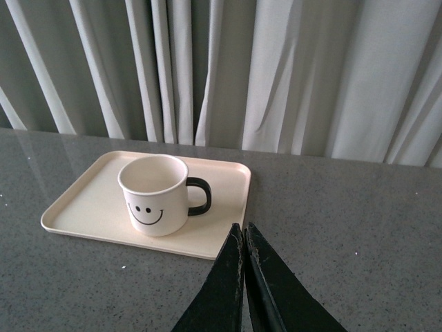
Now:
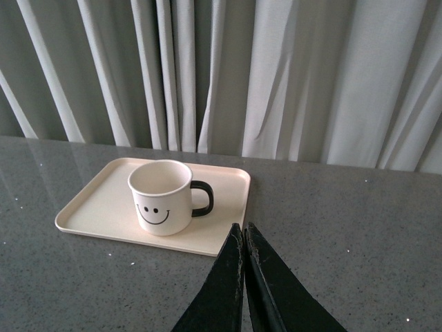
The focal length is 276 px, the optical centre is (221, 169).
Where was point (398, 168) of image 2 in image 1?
[408, 163]
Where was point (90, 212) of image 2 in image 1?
[80, 210]
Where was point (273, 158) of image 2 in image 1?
[275, 151]
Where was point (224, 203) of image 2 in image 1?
[222, 200]
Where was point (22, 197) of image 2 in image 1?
[7, 193]
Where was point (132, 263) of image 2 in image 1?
[123, 267]
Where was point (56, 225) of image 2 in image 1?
[42, 224]
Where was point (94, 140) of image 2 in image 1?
[86, 132]
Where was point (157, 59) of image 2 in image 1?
[151, 44]
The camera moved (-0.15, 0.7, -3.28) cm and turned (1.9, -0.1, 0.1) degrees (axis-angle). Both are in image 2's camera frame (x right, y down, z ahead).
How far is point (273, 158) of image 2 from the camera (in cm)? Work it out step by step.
In image 1: (275, 151)
Lens distortion: small
With the camera's turn undone = (275, 151) rotated by (-1.9, 0.1, -0.1) degrees = (275, 160)
Shift in x = 275 - 273 = 2 px, too small to triangulate
Depth ~ 61.5 cm
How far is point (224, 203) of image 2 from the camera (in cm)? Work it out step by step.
In image 1: (222, 200)
Lens distortion: small
With the camera's turn undone = (222, 200) rotated by (-1.9, 0.1, -0.1) degrees = (223, 209)
Shift in y = 209 - 203 = 6 px, too small to triangulate
Depth ~ 49.0 cm
